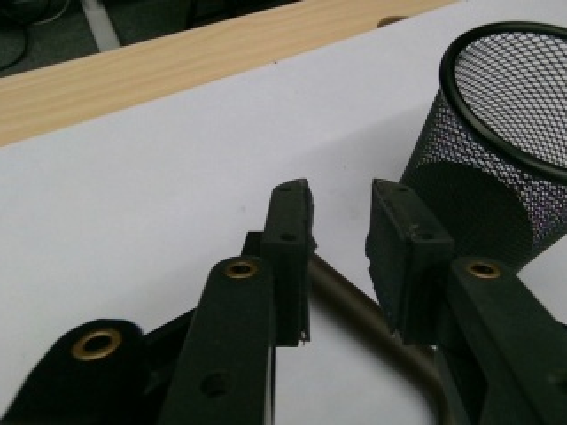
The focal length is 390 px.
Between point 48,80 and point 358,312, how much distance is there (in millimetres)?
294

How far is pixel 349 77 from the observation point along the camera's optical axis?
28.7 centimetres

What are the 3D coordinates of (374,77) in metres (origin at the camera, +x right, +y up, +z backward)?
(0.070, 0.103, -0.287)

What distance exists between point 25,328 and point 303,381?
0.432 ft

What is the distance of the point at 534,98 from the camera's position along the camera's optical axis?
0.584 ft

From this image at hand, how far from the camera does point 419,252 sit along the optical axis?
0.255 feet

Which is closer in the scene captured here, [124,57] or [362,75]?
[362,75]

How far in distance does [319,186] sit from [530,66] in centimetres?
12.4

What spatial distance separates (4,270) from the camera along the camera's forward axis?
0.668ft

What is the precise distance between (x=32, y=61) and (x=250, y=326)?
60.70 inches

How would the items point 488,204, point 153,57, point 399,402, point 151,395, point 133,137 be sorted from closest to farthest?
point 151,395 → point 488,204 → point 399,402 → point 133,137 → point 153,57

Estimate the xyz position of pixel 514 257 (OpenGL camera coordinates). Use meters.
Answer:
(0.110, -0.022, -0.175)

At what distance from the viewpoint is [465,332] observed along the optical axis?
0.217 ft

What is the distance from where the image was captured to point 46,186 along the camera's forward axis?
9.11 inches

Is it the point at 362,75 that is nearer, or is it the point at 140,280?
the point at 140,280

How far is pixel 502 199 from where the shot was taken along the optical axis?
14.0 cm

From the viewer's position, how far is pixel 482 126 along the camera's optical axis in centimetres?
12.5

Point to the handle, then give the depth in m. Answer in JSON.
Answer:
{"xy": [355, 307], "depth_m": 0.176}
